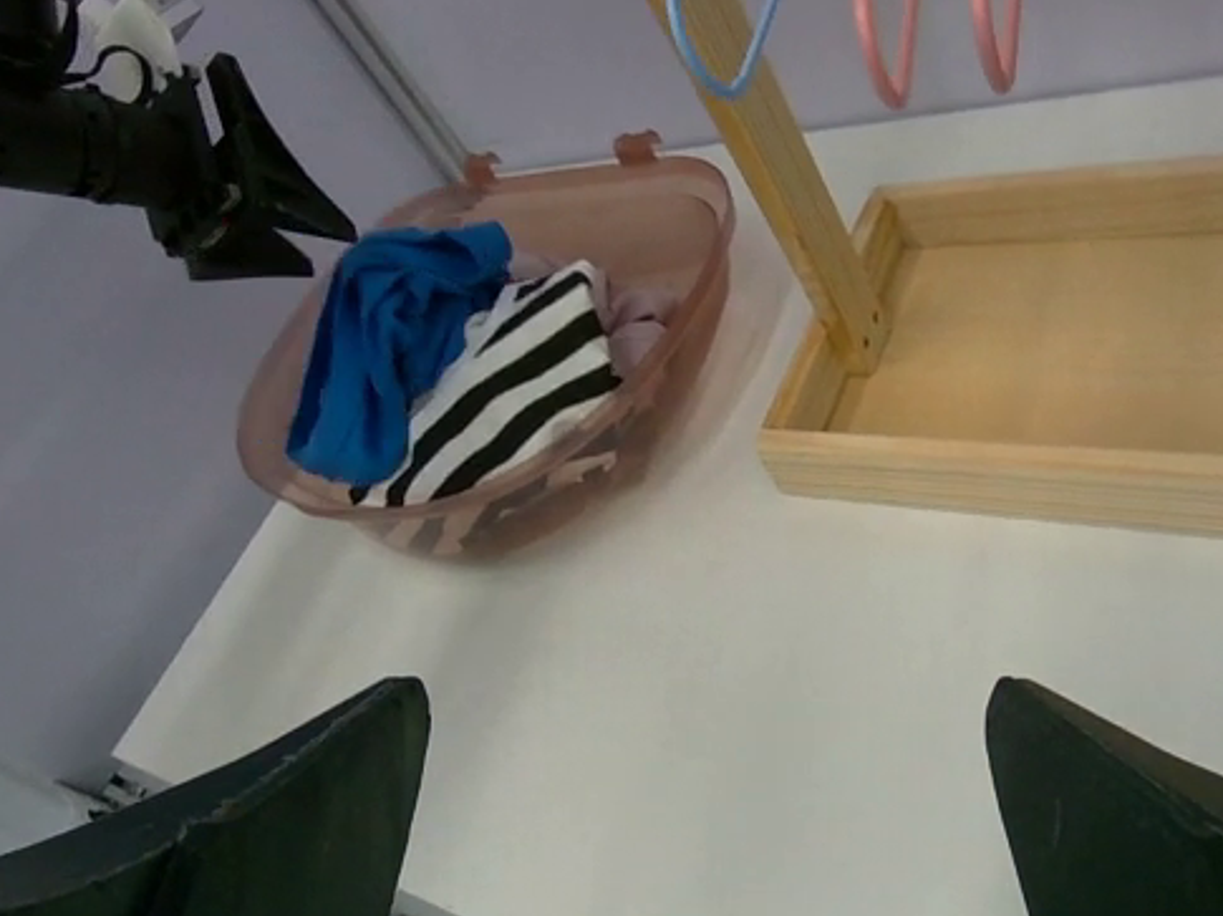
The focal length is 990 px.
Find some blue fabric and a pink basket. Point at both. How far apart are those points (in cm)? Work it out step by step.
Blue fabric: pixel (407, 293), depth: about 71.8 cm
Pink basket: pixel (651, 220), depth: about 77.0 cm
Offset in the image plane: about 18.9 cm
Depth offset = 77.0 - 71.8 = 5.2 cm
Straight-line distance = sqrt(offset in the image plane^2 + depth offset^2) = sqrt(18.9^2 + 5.2^2) = 19.6 cm
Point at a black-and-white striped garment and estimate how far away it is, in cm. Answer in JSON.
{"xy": [530, 377], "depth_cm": 68.3}
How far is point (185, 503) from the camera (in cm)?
89.2
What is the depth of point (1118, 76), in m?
0.723
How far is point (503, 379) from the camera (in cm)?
68.3
